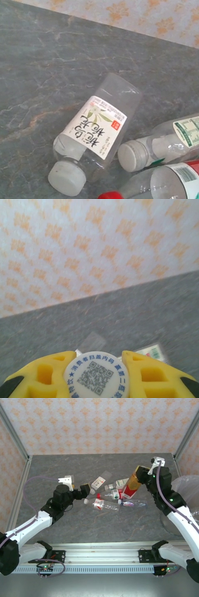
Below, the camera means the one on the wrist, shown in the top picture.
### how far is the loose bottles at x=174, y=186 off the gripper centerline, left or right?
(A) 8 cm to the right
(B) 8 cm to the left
A

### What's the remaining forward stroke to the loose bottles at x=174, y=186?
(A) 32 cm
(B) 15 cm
B

